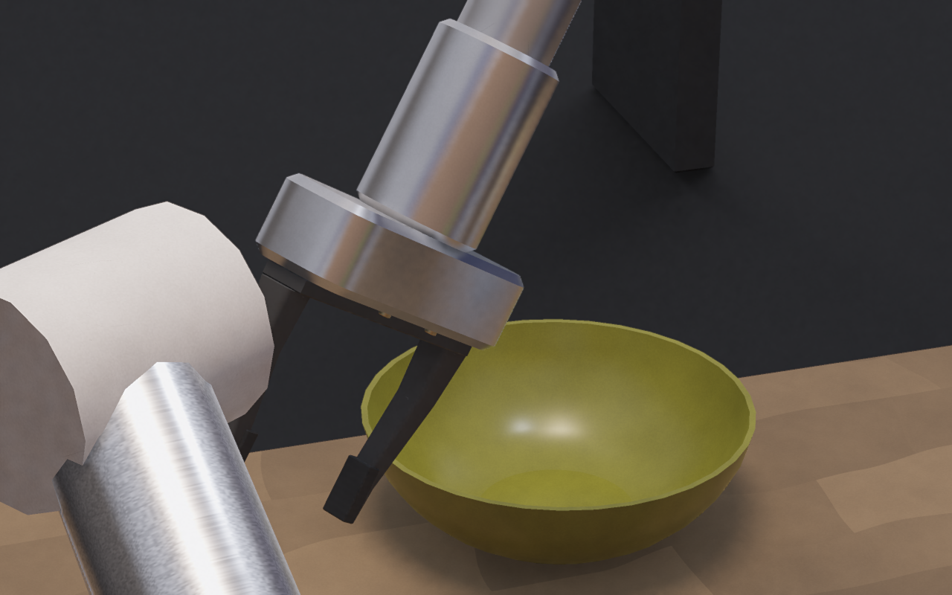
(1) What's the camera depth reading for the bowl near x=570, y=441? Roughly is fine. Use a full sentence.
Solution: The bowl near x=570, y=441 appears at a camera distance of 149 cm.
(2) Could you estimate how much farther the surface at x=21, y=50 is from the camera than the surface at x=667, y=421? Roughly is fine. Use a full sentence.
Solution: The depth gap between the surface at x=667, y=421 and the farther surface at x=21, y=50 is 259 cm.
(3) Estimate the real-world distance between the bowl near x=570, y=441 and the surface at x=21, y=50. Roughly is fine. Use a full sentence.
Solution: The bowl near x=570, y=441 and the surface at x=21, y=50 sit about 269 cm from each other.
(4) What's the length of the vector from the surface at x=488, y=36 to the surface at x=239, y=424? Roughly is fine. Use a full sentence.
Solution: As the crow flies, the surface at x=488, y=36 to the surface at x=239, y=424 is 18 cm.
